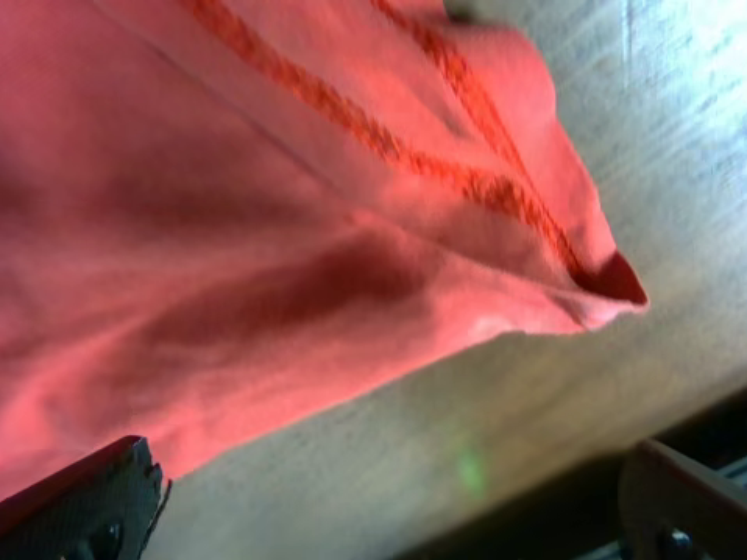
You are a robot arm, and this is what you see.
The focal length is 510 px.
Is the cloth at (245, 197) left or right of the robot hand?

Left, I think.

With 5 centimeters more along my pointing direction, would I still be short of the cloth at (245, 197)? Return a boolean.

False

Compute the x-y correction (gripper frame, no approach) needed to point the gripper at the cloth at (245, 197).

It's 3.2 centimeters to the left and 4.1 centimeters up.

